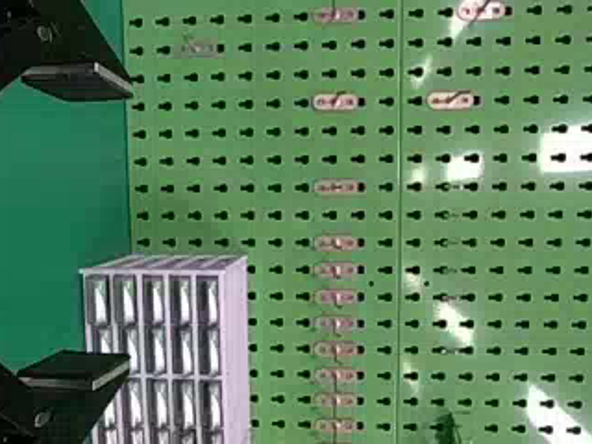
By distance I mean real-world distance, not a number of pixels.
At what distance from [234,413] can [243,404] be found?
66 millimetres

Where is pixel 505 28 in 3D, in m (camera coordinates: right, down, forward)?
(0.359, -0.330, 0.664)

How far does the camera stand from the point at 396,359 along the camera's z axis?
0.73m

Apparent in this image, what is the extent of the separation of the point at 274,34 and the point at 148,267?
1.481 feet

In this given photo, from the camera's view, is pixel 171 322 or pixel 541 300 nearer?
pixel 171 322

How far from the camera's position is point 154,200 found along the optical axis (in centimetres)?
75.2

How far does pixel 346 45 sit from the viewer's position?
2.279 ft

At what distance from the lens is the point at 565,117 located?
2.180ft

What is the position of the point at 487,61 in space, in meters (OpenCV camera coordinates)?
(0.330, -0.276, 0.671)

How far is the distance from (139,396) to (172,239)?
10.90 inches

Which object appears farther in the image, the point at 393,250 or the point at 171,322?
the point at 393,250

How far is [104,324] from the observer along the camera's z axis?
1.998 ft

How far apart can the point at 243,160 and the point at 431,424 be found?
609 millimetres

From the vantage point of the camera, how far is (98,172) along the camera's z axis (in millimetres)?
666

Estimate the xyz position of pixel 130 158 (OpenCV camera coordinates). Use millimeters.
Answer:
(-305, -118, 752)

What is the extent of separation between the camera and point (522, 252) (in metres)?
0.69

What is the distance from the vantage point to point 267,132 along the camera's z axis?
746 millimetres

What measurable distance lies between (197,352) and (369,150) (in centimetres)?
43.7

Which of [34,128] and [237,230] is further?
[237,230]

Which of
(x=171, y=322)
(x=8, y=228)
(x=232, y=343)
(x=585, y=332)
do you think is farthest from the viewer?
(x=585, y=332)

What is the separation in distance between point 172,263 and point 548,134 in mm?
674

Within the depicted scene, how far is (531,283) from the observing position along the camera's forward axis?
693 millimetres

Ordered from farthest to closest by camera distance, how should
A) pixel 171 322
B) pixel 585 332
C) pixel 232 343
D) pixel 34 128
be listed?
1. pixel 585 332
2. pixel 232 343
3. pixel 171 322
4. pixel 34 128
